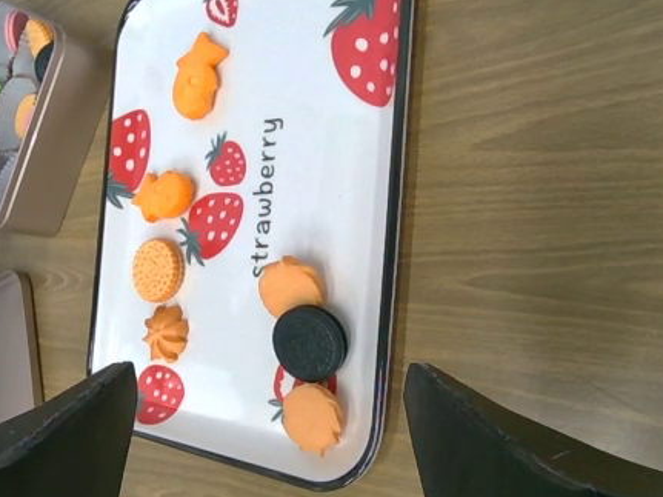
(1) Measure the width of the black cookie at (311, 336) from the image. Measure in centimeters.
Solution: Around 4.5 centimeters
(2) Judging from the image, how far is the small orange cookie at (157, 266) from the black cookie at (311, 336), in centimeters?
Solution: Around 15.3 centimeters
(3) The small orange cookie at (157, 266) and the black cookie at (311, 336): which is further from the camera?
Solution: The small orange cookie
